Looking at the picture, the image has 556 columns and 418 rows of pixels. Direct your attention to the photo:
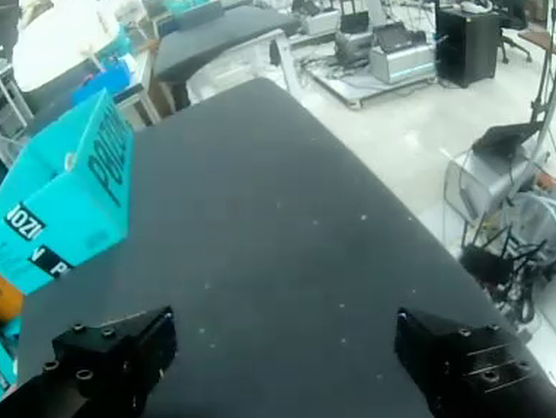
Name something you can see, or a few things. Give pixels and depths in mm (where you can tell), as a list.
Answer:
- lifted shoe (66, 8)
- shoebox (57, 204): 376 mm

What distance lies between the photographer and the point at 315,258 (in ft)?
1.164

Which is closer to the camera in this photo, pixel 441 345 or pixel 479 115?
pixel 441 345

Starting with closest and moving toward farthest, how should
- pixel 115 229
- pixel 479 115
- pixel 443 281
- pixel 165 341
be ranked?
1. pixel 165 341
2. pixel 443 281
3. pixel 115 229
4. pixel 479 115

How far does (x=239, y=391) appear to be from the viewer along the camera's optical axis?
0.270 metres

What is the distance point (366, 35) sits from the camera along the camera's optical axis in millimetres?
2009

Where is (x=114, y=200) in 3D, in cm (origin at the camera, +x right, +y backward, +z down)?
(-27.9, -47.2, -1.4)

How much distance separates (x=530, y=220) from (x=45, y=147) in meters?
1.489

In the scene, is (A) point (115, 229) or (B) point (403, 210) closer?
(B) point (403, 210)

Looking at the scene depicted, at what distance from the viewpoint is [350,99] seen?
72.26 inches

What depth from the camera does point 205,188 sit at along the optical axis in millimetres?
497

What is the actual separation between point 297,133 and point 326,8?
328.6cm

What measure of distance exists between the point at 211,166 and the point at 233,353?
333 mm

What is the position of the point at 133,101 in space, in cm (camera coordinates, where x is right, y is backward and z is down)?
(-67.0, -124.8, -49.4)

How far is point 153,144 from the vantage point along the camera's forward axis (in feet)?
2.171

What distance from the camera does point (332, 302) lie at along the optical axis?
31.2cm

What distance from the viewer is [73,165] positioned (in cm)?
36.9

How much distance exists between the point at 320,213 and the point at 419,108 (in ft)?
5.570
